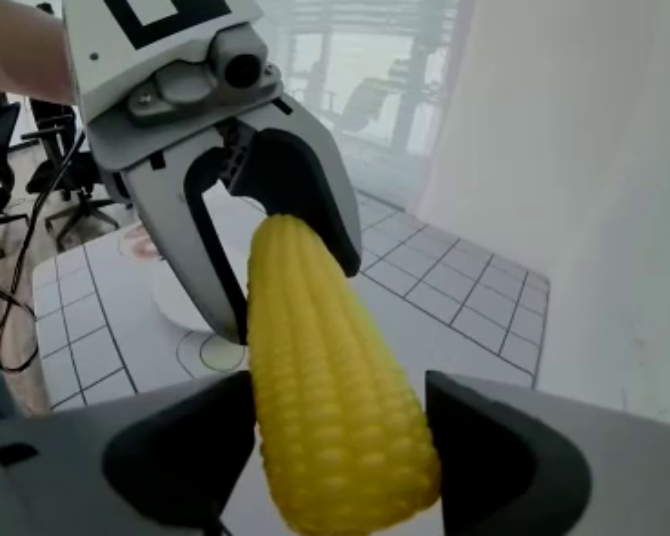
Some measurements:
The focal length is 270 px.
Need the closer of the surface at [255, 206] and the surface at [438, 106] to the camera.
the surface at [438, 106]
Locate the cob and estimate the distance from the camera (cm).
[327, 380], 7.3 centimeters
